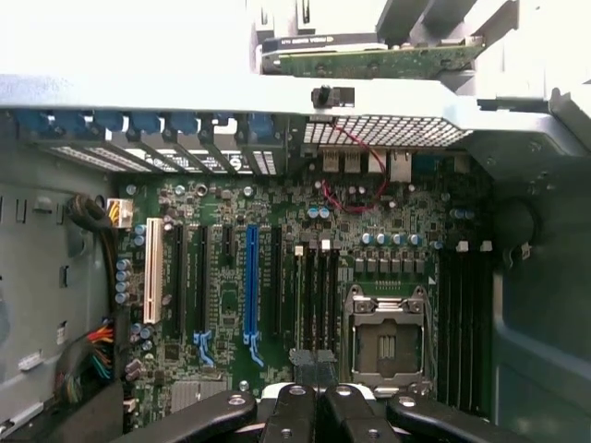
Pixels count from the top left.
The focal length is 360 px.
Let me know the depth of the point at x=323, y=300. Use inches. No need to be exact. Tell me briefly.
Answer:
12 inches or so.
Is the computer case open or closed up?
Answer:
The case is open, leaving the motherboard inside exposed.
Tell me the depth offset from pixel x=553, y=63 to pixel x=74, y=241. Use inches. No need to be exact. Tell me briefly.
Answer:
by 3 inches
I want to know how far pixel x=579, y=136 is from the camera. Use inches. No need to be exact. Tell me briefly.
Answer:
Depth: 7 inches.
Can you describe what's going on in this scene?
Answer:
A gripper is positioned over the inside of a computer case, where a green motherboard with many slots and connectors is mounted. Bundles of cables run along the left side, and a thin red wire loops near the rear ports. A separate green circuit card lies outside the case at the top of the view.
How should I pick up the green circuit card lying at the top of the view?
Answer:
Hold it by its edges or metal bracket and avoid touching the components and contacts.
